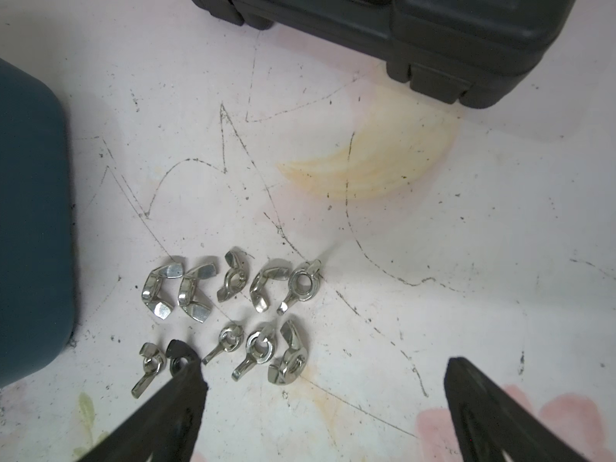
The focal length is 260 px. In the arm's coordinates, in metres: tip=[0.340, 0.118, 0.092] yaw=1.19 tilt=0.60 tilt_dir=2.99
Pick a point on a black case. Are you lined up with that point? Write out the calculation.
Black case: pixel (462, 49)
Spot straight below the gripper: (343, 323)
Offset right in the image ≈ 0.060 m
Offset up in the image ≈ 0.130 m
Image right, in the arm's axes = (cos(yaw), sin(yaw)) = (cos(1.19), sin(1.19)) = (0.372, 0.928)
Image up, in the arm's axes = (-sin(yaw), cos(yaw)) = (-0.928, 0.372)
Move = offset right × image right + offset up × image up = 0.060 × (0.372, 0.928) + 0.130 × (-0.928, 0.372) = (-0.098, 0.104) m
Target = tip + move = (0.340, 0.118) + (-0.098, 0.104) = (0.242, 0.222) m
Distance to move = √((-0.098)² + 0.104²) = 0.143 m
Lined up (within 0.02 m)? 0.143 ≥ 0.02, so no
